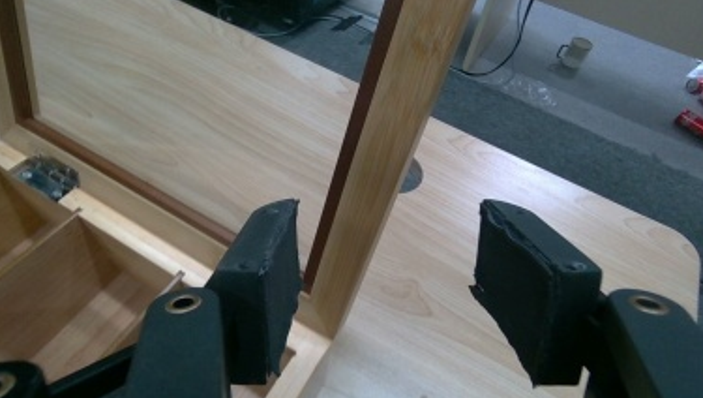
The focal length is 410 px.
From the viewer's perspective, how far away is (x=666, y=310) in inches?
2.52

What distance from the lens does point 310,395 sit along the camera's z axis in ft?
0.73

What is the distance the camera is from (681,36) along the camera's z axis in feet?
3.97

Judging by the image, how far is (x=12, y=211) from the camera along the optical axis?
255 millimetres

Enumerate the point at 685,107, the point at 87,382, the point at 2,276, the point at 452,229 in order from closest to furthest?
the point at 87,382, the point at 2,276, the point at 452,229, the point at 685,107

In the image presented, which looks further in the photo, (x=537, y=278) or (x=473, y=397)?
(x=473, y=397)

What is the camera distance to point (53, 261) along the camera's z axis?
0.696 feet

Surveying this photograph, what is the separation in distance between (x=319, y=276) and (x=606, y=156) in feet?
5.01

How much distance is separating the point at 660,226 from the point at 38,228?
1.588ft

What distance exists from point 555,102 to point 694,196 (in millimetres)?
555

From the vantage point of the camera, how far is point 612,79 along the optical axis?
5.581 feet

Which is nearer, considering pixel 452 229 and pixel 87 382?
pixel 87 382

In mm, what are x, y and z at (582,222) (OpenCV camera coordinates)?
(194, 20, 340)

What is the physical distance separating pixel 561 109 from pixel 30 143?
5.427ft

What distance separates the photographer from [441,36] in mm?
119

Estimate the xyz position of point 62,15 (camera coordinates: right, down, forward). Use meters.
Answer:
(-0.314, -0.199, 0.446)

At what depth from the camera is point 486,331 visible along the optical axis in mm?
273

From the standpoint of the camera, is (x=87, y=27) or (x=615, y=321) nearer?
(x=615, y=321)

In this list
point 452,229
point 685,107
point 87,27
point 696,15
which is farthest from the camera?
point 685,107

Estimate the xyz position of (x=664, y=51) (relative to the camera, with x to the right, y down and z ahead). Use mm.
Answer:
(1475, -694, 1904)

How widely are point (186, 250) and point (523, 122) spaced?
147.1cm

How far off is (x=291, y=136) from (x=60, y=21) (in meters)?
0.30

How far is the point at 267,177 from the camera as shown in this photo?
33.7 centimetres
